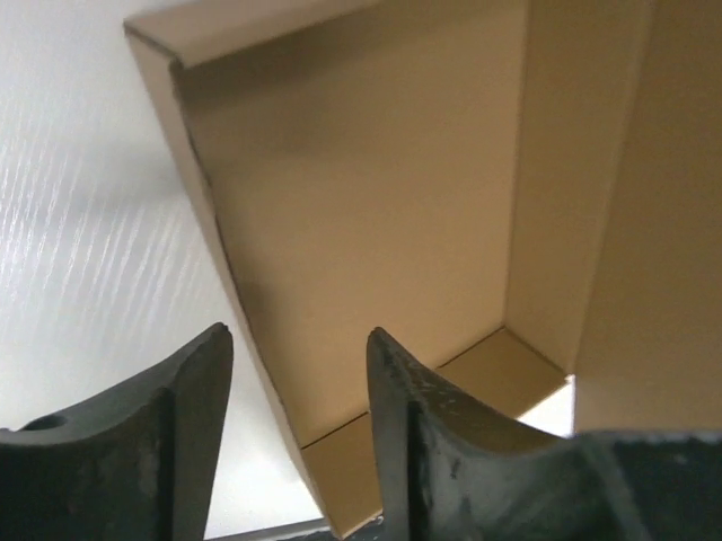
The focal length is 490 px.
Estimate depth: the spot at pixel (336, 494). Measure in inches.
Approx. 11.3 inches.

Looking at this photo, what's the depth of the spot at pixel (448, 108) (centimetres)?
Approx. 23.8 centimetres.

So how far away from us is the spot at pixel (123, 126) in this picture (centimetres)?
Approx. 16.1 centimetres.

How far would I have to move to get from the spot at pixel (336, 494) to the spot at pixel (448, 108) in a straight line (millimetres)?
Approx. 223 millimetres.

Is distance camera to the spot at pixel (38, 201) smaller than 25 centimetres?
Yes.

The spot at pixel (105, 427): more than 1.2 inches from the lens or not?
Yes.

